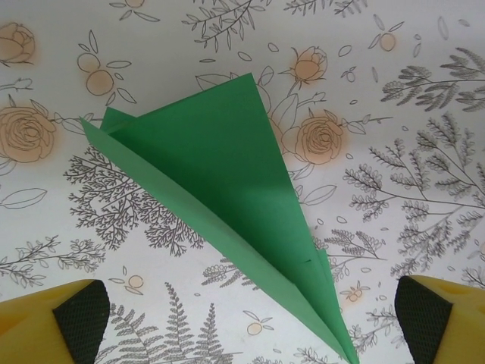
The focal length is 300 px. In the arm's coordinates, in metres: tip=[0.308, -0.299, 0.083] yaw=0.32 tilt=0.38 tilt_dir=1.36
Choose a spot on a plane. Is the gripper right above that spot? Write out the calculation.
Plane: pixel (227, 189)
Where the gripper would land: (228, 239)
Error right in the picture ≈ 0.001 m
Error up in the picture ≈ 0.025 m
Picture right, in the arm's axes = (cos(yaw), sin(yaw)) = (cos(0.32), sin(0.32)) = (0.949, 0.315)
Picture up, in the arm's axes = (-sin(yaw), cos(yaw)) = (-0.315, 0.949)
Move = error right · picture right + error up · picture up = 0.001 · (0.949, 0.315) + 0.025 · (-0.315, 0.949) = (-0.007, 0.024) m
Goal = tip + move = (0.308, -0.299) + (-0.007, 0.024) = (0.301, -0.275) m
Distance to move = √((-0.007)² + 0.024²) = 0.025 m
Lined up (within 0.02 m)? 0.025 ≥ 0.02, so no
